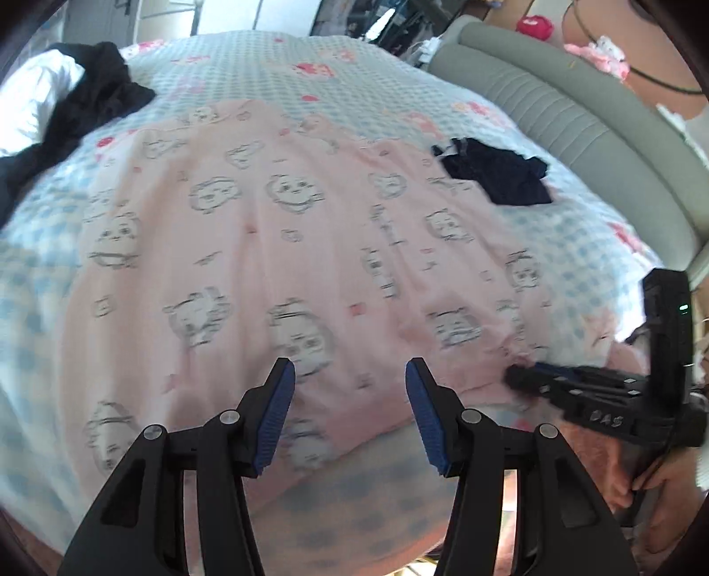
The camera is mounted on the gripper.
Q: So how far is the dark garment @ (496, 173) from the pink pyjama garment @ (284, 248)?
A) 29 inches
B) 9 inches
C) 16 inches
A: C)
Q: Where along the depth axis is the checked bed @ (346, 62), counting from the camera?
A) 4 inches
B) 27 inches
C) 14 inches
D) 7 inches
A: B)
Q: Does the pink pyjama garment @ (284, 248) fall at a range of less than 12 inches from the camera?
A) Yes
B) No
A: A)
